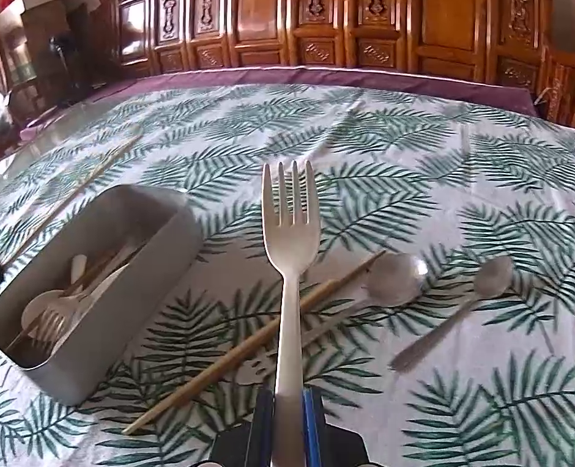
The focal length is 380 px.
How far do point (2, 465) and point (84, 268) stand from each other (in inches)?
7.92

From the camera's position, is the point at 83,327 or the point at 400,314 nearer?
the point at 83,327

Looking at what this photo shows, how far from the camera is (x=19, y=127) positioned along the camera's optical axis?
4.928 feet

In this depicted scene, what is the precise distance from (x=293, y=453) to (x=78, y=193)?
531mm

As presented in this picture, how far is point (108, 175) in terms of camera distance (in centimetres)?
53.3

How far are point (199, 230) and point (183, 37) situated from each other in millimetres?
1526

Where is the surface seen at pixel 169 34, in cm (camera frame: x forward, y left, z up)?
(153.6, 53.8, 96.0)

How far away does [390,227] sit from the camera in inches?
13.78

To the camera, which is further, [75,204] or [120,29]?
[120,29]

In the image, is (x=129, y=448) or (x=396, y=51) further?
(x=396, y=51)

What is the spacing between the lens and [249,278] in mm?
317

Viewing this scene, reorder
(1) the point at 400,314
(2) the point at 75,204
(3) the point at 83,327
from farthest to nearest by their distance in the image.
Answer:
(2) the point at 75,204
(1) the point at 400,314
(3) the point at 83,327

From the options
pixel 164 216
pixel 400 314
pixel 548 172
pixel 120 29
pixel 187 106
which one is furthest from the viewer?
pixel 120 29

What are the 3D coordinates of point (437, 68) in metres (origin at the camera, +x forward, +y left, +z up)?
(1.138, -0.501, 0.590)

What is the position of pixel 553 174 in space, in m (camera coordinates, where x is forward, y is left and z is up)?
(0.414, -0.355, 0.099)

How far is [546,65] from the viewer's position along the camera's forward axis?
2.941 ft

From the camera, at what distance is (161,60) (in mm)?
1610

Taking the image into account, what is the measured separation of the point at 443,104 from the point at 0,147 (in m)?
1.950

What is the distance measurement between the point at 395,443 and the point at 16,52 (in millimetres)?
2311

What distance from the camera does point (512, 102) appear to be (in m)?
0.932

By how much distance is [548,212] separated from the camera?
35.0 cm

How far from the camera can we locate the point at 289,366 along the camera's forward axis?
0.126m

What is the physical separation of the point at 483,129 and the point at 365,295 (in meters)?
0.404
